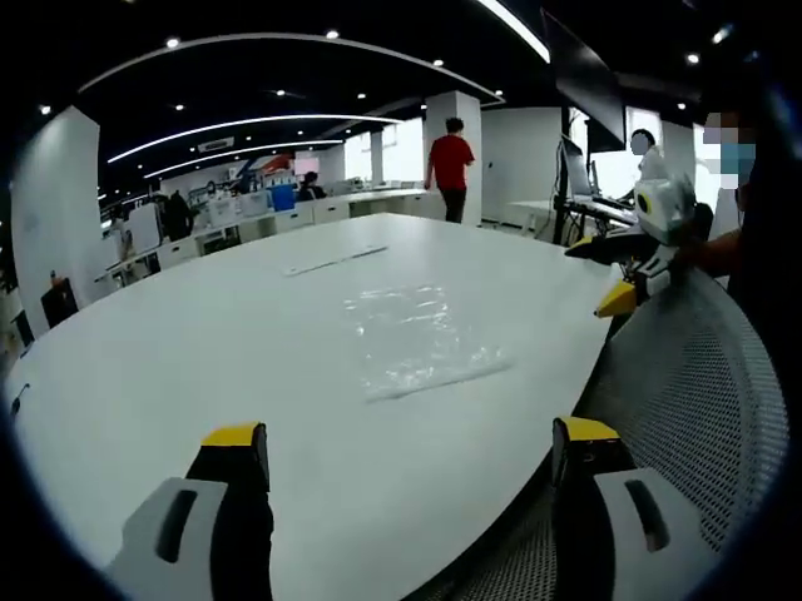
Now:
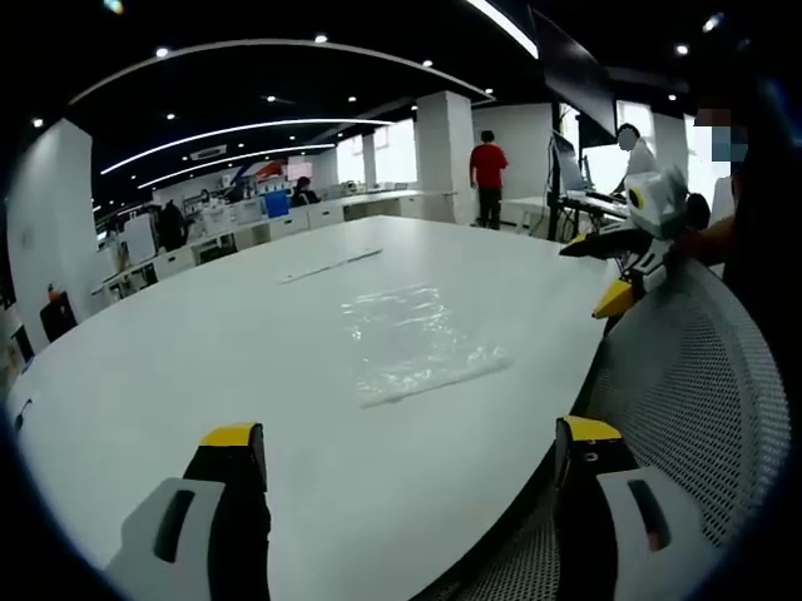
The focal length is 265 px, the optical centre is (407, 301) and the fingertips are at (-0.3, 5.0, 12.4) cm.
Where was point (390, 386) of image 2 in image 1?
[392, 383]
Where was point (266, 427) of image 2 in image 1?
[268, 426]
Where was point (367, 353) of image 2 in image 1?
[370, 350]
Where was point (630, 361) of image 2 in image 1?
[633, 365]
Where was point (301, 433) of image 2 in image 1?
[299, 431]
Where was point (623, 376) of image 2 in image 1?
[625, 379]
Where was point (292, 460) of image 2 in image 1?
[294, 454]
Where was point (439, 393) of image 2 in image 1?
[441, 392]
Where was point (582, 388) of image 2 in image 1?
[584, 390]
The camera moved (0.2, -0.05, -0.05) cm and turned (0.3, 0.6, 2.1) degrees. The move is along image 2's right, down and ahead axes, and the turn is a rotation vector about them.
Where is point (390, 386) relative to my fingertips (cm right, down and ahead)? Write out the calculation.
Same point in image 1: (392, 383)
Lens distortion: small
Without the rotation = (392, 383) rotated by (-0.3, -0.6, -2.1) degrees = (392, 385)
Parallax in x = 392 - 390 = 2 px, too small to triangulate
Depth by eye ≈ 27.0 cm
Right of the camera ≈ -1.7 cm
Down from the camera ≈ 9.1 cm
Offset = (right, down, depth) - fingertips = (-1.7, 9.1, 27.0) - (-0.3, 5.0, 12.4) = (-1.4, 4.1, 14.6) cm
Between the fingers? no
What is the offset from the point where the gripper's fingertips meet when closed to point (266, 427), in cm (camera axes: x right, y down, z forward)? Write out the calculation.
Same point in image 1: (268, 426)
Lens distortion: too large to triangulate
Depth by eye ≈ 21.5 cm
Right of the camera ≈ -14.0 cm
Down from the camera ≈ 12.6 cm
Offset = (right, down, depth) - fingertips = (-14.0, 12.6, 21.5) - (-0.3, 5.0, 12.4) = (-13.7, 7.6, 9.1) cm
Between the fingers? no
